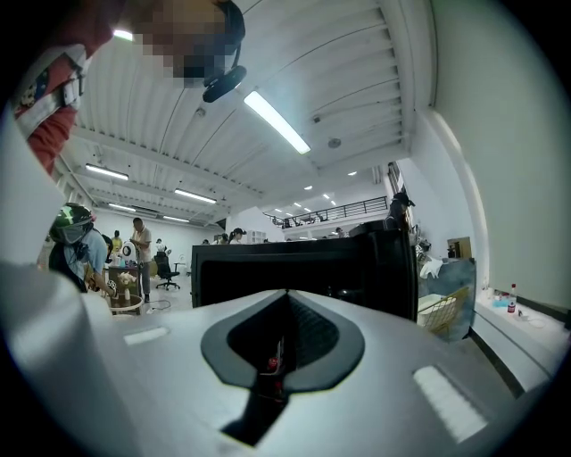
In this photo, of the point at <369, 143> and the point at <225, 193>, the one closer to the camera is the point at <369, 143>.
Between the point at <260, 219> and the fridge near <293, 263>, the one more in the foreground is the fridge near <293, 263>.
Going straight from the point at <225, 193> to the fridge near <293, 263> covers 4.2 m.
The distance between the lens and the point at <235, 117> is 1.5 m.
